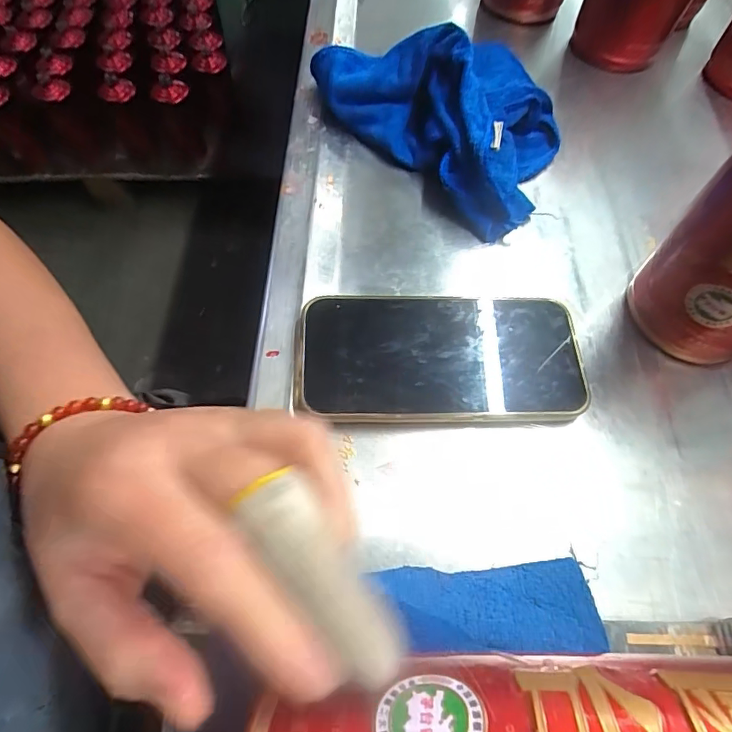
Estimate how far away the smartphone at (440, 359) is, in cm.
27.5
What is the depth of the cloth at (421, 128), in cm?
35.8
